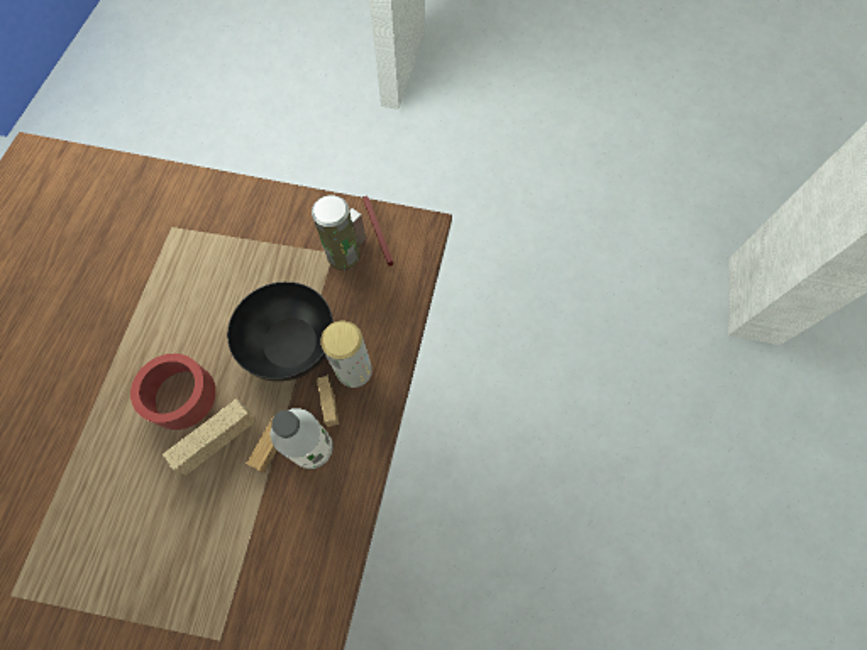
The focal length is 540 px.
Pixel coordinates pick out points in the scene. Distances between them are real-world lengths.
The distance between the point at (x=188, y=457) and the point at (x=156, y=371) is 14.3 cm.
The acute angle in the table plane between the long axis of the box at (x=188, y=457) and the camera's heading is 49 deg.
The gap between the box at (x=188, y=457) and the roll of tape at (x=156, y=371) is 2.5 cm.
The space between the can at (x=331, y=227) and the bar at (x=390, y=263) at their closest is 3.7 cm.
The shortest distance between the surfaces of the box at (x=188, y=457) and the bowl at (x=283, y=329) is 3.9 cm.
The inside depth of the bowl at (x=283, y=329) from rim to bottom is 5.6 cm.
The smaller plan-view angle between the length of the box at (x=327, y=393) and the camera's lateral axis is 76 deg.
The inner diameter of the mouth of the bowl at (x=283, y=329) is 14.8 cm.
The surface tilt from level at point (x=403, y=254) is 0 deg.
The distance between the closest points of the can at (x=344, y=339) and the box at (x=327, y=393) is 1.0 cm.
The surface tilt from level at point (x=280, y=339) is 0 deg.
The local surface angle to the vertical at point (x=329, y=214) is 88 deg.
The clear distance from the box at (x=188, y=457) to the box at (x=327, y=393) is 9.8 cm.
